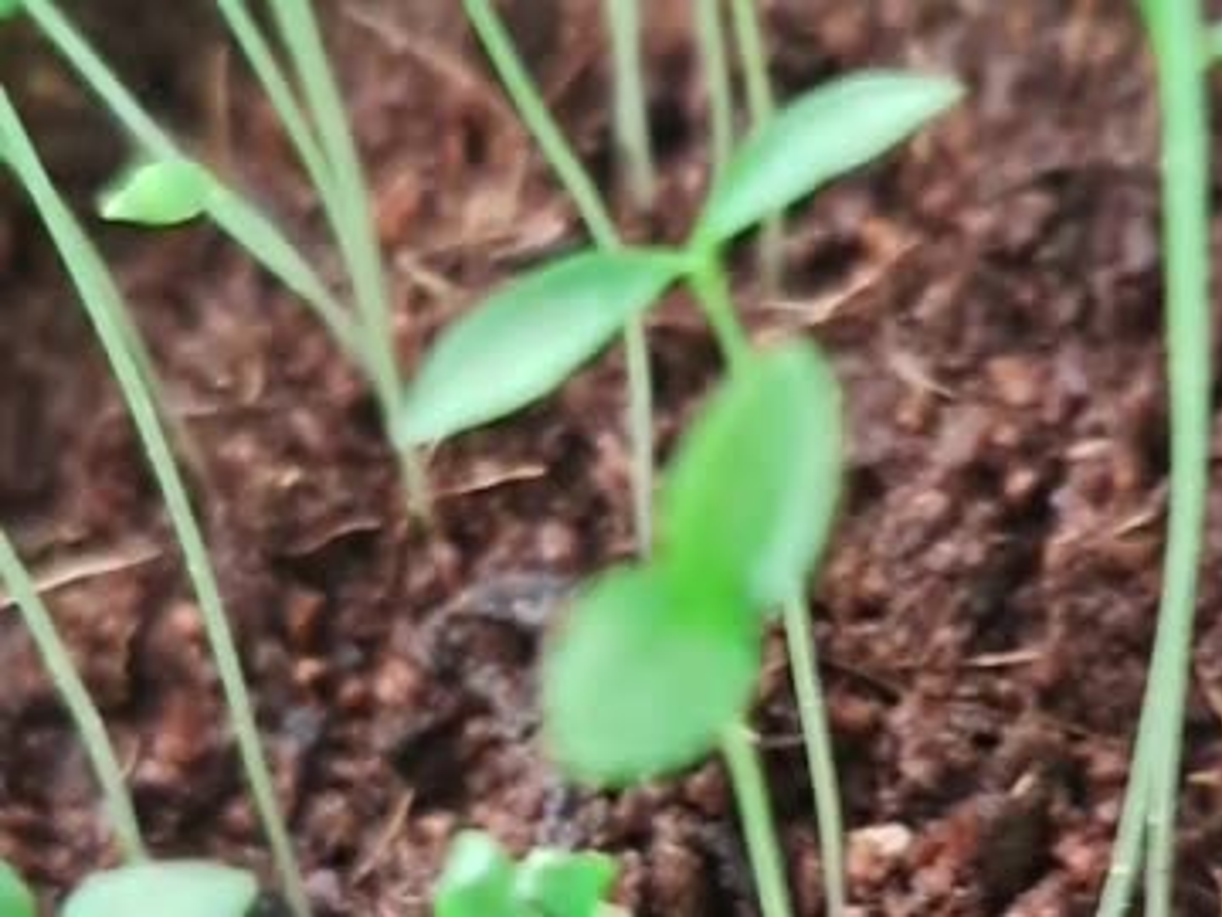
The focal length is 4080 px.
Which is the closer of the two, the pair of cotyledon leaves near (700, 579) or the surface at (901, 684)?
the pair of cotyledon leaves near (700, 579)

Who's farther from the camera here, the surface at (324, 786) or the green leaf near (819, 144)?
the surface at (324, 786)

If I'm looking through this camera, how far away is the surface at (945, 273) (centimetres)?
26.5 centimeters

